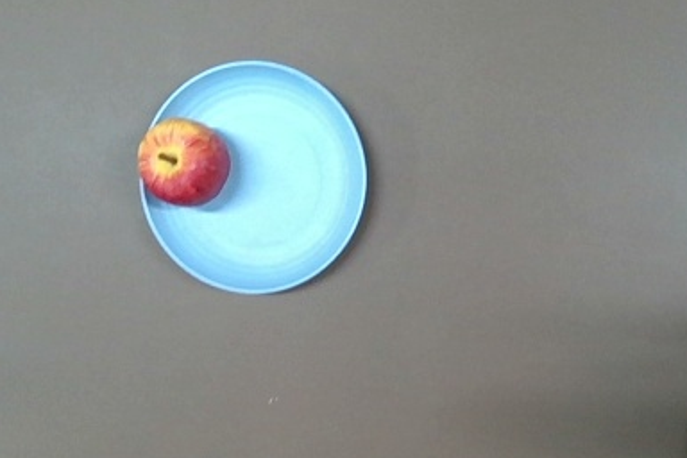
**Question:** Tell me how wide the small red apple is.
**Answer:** 2.9 inches

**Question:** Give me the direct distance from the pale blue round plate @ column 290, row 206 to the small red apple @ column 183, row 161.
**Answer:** 4.0 inches

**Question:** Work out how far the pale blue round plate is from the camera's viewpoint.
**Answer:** 24.5 inches

